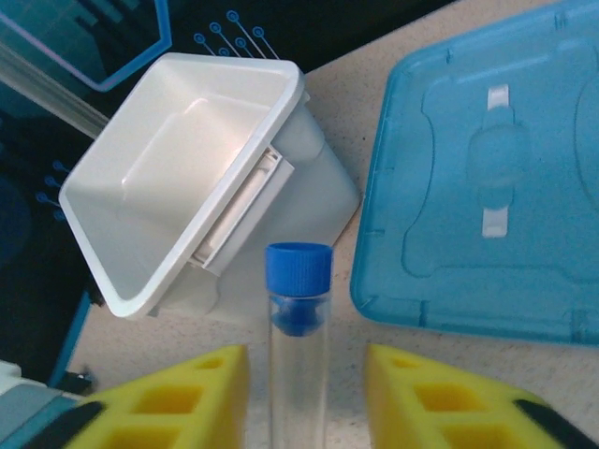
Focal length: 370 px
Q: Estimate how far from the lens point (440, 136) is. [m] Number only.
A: 0.380
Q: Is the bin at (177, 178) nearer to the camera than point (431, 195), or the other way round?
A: point (431, 195)
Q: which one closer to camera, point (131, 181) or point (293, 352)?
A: point (293, 352)
